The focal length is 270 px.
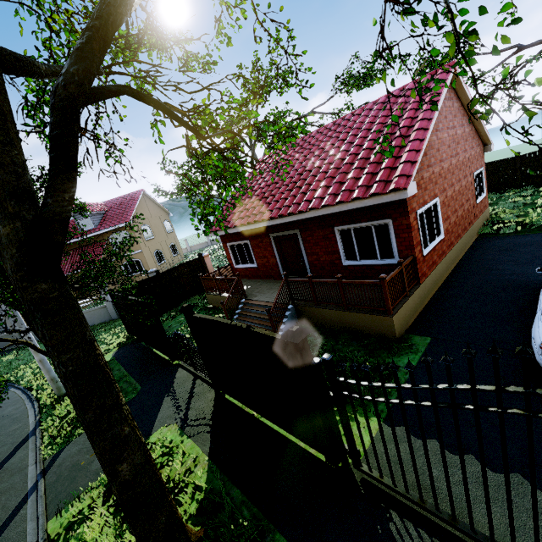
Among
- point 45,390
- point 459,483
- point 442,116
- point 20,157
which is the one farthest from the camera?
point 45,390

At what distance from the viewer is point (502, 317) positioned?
678 centimetres

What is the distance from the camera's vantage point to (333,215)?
9.34 metres

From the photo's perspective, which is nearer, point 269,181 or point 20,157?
point 20,157

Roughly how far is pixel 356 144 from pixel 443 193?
3.51 metres

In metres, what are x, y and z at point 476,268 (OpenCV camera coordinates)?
(7.34, -0.11, 9.69)

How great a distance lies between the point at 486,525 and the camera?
3375mm

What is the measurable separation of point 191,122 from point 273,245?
7.73 m

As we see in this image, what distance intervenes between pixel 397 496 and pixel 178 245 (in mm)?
36795

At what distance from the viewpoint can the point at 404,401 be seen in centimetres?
321

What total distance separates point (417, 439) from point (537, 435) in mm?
1650

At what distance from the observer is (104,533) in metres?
4.66

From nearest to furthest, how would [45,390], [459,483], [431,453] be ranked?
[459,483], [431,453], [45,390]

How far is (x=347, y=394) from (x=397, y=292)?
4.29 meters

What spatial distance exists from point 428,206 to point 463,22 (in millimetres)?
5996

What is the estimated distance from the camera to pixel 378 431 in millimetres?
4961

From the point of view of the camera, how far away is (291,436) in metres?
5.47

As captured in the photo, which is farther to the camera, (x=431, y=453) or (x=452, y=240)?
(x=452, y=240)

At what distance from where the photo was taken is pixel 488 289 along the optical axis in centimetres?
816

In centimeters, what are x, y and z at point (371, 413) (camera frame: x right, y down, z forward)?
(198, 282, 536)

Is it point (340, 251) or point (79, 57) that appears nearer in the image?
point (79, 57)

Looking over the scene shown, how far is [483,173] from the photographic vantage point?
13.4m

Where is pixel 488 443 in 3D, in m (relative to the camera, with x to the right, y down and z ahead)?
(3.37, 2.67, 4.20)
